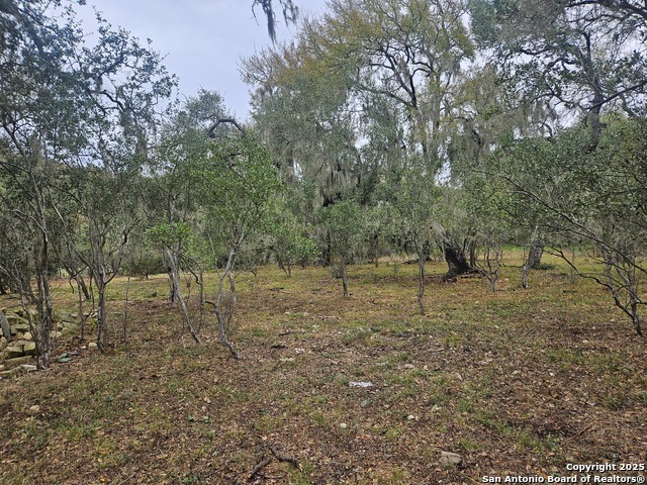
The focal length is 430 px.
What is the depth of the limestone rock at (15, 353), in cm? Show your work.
Opposite edges: (3, 353), (24, 350)
Physical span ≈ 27.4 cm
Span in pixels = √((24 - 3)² + (353 - 350)²) = 21 px
Depth = focal length × physical span / span in pixels = 430 × 27.4 / 21 = 561.0 cm
